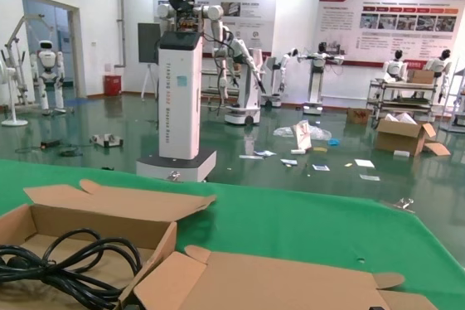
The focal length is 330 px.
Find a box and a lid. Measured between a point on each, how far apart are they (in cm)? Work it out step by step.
Box: at (141, 216), depth ≈ 51.5 cm
Lid: at (55, 196), depth ≈ 58.7 cm
Gap across the image ≈ 18.0 cm
Depth gap = 58.7 − 51.5 = 7.2 cm
Straight-line distance = √(gap across the image² + depth gap²) = √(18.0² + 7.2²) = 19.4 cm
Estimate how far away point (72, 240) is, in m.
0.52
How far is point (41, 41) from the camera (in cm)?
516.2
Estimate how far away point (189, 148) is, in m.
2.65
